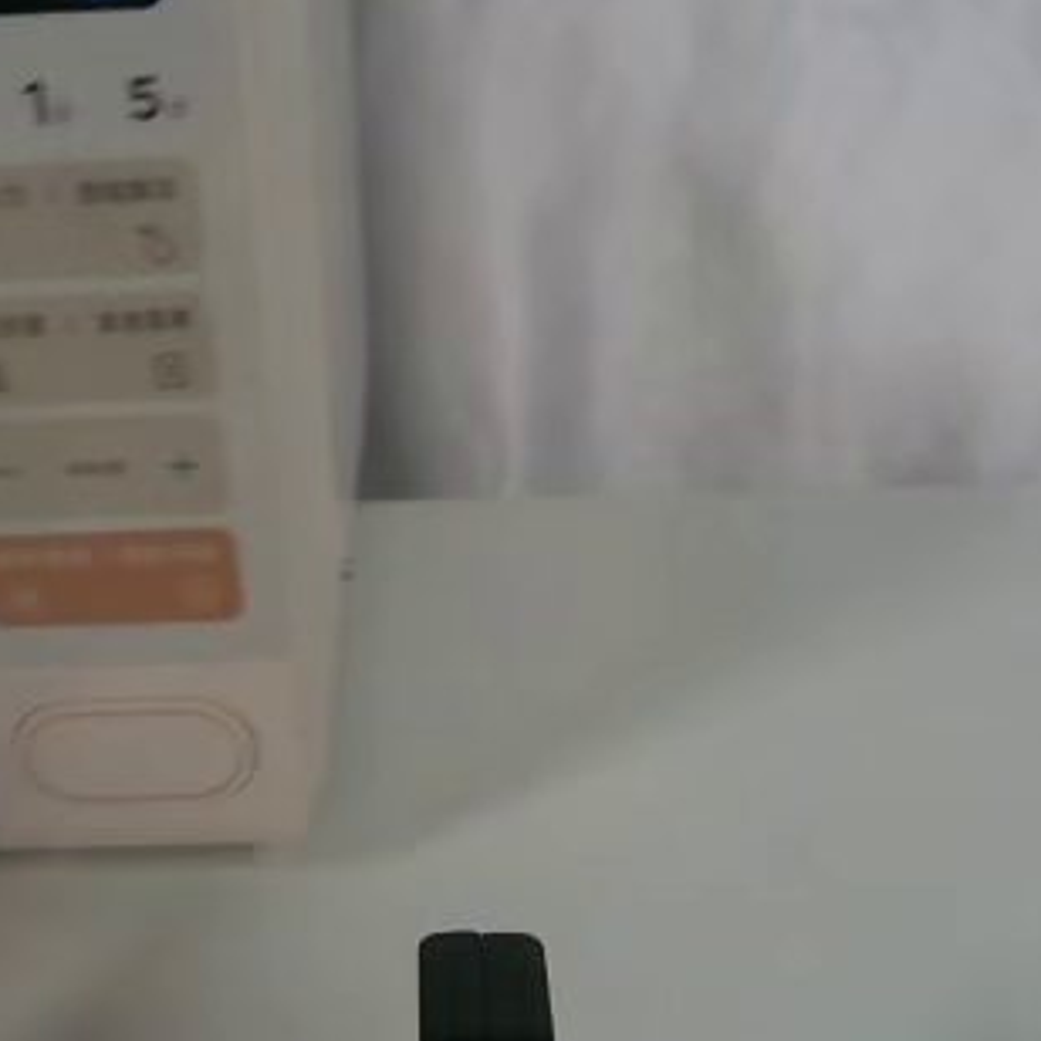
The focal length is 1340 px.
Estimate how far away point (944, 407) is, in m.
0.600
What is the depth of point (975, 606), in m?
0.444
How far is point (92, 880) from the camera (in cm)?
33.5
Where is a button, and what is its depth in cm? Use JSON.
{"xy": [126, 752], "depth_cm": 31.0}
